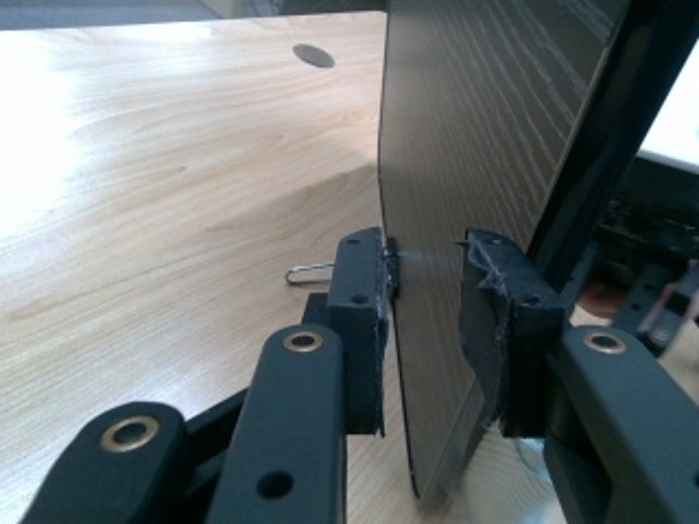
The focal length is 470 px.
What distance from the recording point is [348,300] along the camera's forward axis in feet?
0.267

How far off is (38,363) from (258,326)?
106 mm

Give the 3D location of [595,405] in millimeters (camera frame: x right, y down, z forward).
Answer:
(32, 18, 59)

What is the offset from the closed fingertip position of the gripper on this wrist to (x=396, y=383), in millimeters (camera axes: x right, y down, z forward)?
(12, 67, 172)

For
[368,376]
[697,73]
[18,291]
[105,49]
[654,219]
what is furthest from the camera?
[105,49]

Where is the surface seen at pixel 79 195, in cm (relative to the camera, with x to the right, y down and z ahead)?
(-16.5, -4.1, 29.8)

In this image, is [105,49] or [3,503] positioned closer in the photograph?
[3,503]

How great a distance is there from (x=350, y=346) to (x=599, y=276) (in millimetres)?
173

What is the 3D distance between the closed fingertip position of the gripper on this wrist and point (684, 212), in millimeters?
127

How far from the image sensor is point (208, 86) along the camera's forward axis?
42.4cm

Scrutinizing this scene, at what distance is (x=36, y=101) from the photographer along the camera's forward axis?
0.339 meters

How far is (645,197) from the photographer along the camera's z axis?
0.175m

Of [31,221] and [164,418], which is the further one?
[31,221]

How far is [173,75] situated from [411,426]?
354 mm

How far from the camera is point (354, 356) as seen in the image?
0.264 ft

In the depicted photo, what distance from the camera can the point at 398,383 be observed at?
284 mm

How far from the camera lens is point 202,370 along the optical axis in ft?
0.820

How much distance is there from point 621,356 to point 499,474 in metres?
0.229

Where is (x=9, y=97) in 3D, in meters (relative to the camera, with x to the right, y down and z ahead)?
(-0.232, -0.113, 0.334)

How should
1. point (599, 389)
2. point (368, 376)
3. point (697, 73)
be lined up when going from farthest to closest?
point (697, 73)
point (368, 376)
point (599, 389)

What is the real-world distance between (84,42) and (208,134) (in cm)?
14.0

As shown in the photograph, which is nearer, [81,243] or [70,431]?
[70,431]

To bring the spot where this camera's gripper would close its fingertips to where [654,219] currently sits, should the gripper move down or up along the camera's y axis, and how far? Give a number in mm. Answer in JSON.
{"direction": "up", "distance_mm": 24}

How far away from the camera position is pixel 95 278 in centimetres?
26.4

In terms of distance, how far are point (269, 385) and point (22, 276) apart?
0.803 feet

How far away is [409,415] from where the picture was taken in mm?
255

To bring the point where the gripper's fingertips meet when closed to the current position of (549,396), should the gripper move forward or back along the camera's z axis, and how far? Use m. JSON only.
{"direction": "back", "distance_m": 0.036}
